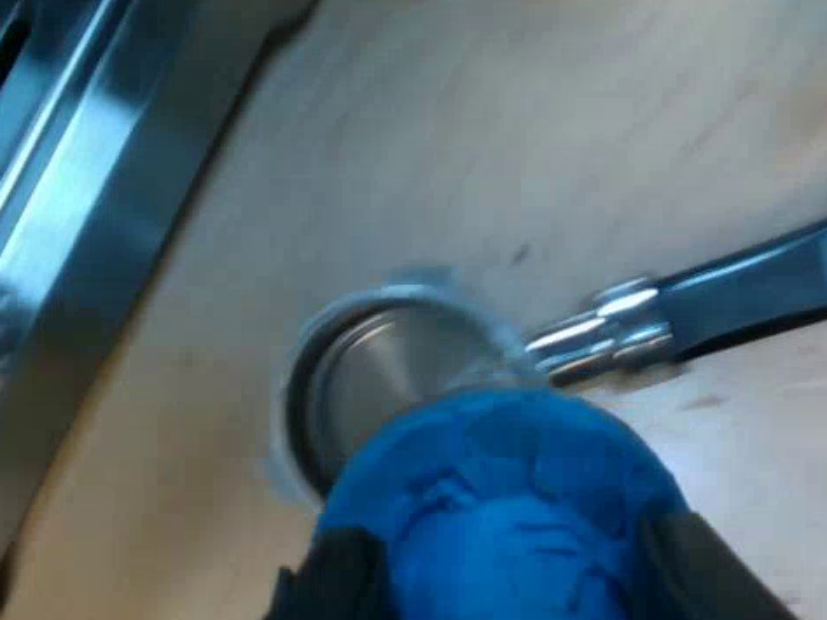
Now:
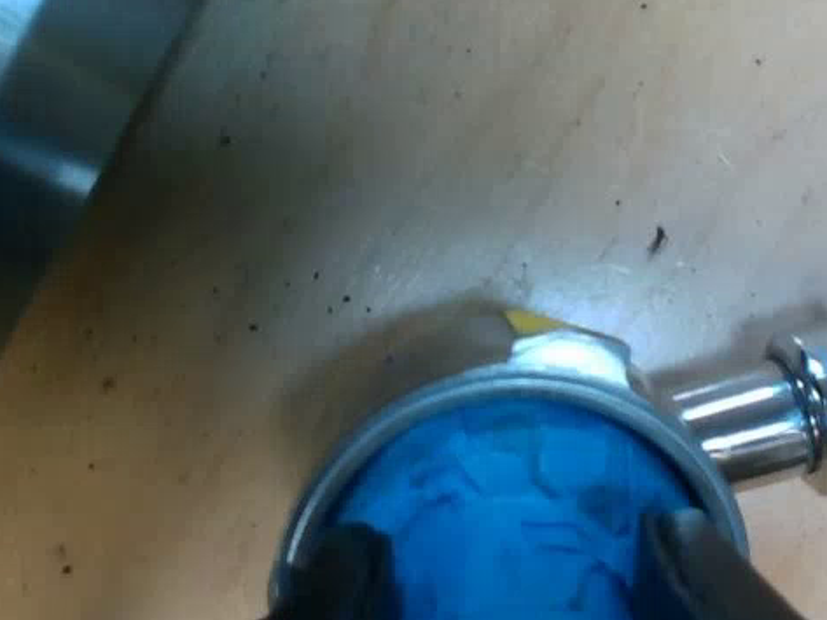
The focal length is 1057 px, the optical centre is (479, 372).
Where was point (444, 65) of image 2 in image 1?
[375, 164]
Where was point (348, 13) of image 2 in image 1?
[314, 141]
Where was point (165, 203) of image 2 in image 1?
[212, 264]
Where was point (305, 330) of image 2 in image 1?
[302, 333]
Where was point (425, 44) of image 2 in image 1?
[362, 154]
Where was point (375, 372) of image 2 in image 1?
[348, 355]
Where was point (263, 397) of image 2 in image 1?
[279, 377]
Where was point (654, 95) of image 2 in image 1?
[507, 167]
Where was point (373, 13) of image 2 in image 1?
[328, 139]
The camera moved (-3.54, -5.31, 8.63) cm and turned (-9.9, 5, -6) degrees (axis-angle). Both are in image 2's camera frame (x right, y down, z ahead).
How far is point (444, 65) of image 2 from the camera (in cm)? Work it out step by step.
In image 1: (375, 164)
Lens distortion: small
With the camera's turn undone = (375, 164) rotated by (9.9, -5, 6) degrees = (307, -54)
Parallax in x = 307 − 444 = -137 px
Pixels from centre = 307 − 479 = -172 px
Depth = (focal length × move right − pixels from centre × move ahead) / parallax = (1057 × (-3.54) − (-172) × 8.63) / (-137) = (-3741.78 − (-1484.36)) / (-137) = -2257.42 / (-137) = 16.5 cm
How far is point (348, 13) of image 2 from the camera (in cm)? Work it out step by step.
In image 1: (314, 141)
Lens distortion: small
With the camera's turn undone = (314, 141) rotated by (9.9, -5, 6) degrees = (243, -88)
Parallax in x = 243 − 348 = -105 px
Pixels from centre = 243 − 479 = -236 px
Depth = (focal length × move right − pixels from centre × move ahead) / parallax = (1057 × (-3.54) − (-236) × 8.63) / (-105) = (-3741.78 − (-2036.68)) / (-105) = -1705.1 / (-105) = 16.2 cm
